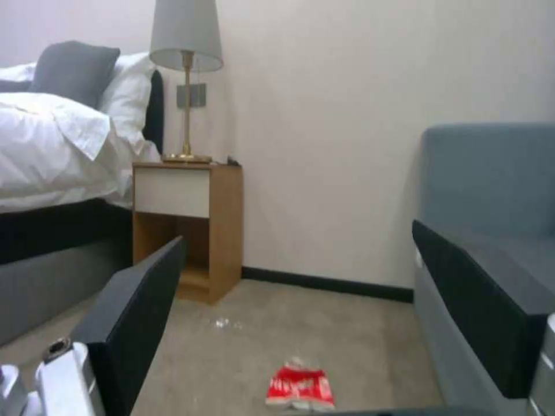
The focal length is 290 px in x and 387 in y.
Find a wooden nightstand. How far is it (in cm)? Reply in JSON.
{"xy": [193, 201], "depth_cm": 116.2}
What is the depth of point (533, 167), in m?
0.954
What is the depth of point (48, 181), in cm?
91.4
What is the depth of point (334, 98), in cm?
130.7
